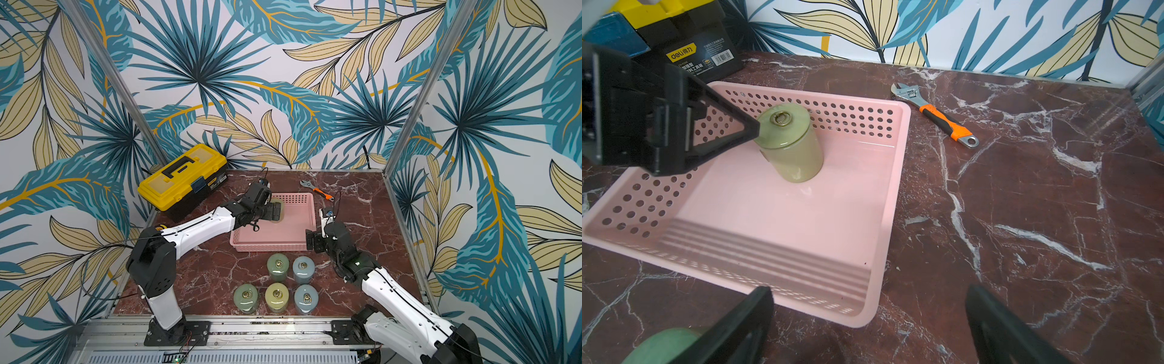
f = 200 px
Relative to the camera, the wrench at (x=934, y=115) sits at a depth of 37cm.
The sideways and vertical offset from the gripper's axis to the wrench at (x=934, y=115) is 12cm right and 2cm up.
